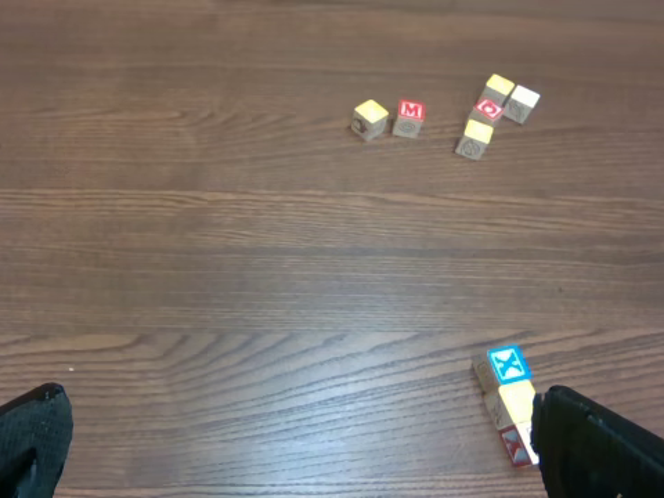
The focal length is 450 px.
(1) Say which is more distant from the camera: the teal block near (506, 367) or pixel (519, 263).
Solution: Pixel (519, 263) is more distant.
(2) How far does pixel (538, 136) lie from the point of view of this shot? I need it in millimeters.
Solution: 593 mm from the camera.
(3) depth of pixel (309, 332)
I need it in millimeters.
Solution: About 408 mm.
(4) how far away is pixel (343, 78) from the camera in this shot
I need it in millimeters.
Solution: Approximately 603 mm.
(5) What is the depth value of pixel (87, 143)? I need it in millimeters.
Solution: The depth is 486 mm.
